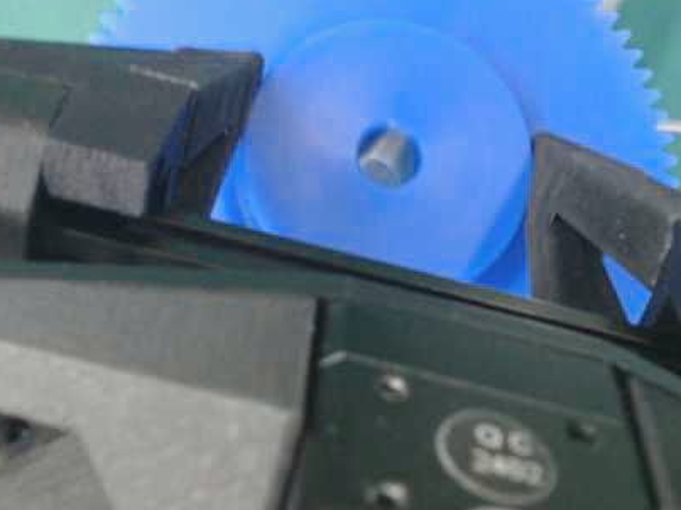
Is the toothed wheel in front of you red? No, the toothed wheel is blue.
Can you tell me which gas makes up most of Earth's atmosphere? Nitrogen makes up most of Earth's atmosphere, at about 78 percent.
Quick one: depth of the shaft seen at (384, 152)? roughly 17.8 centimetres
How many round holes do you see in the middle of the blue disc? Just one.
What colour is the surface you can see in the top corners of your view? The surface in the top corners is green.
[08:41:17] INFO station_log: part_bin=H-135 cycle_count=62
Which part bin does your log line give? The log line gives part bin H-135.
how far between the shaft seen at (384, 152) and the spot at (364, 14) roughly 2.3 centimetres
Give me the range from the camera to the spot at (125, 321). roughly 9.5 centimetres
